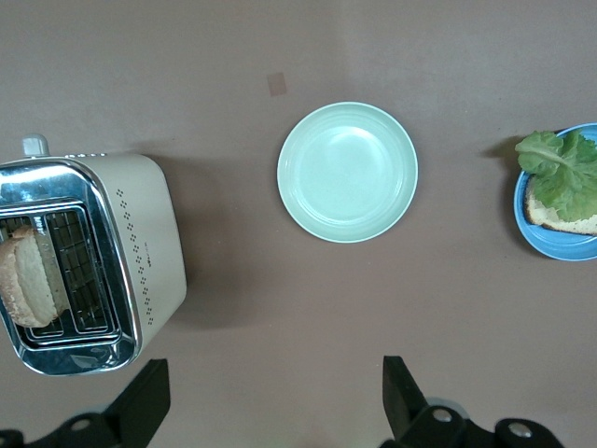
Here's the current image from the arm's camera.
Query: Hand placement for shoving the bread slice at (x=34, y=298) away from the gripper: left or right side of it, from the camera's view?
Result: right
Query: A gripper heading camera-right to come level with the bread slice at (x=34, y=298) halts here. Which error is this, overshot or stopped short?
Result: overshot
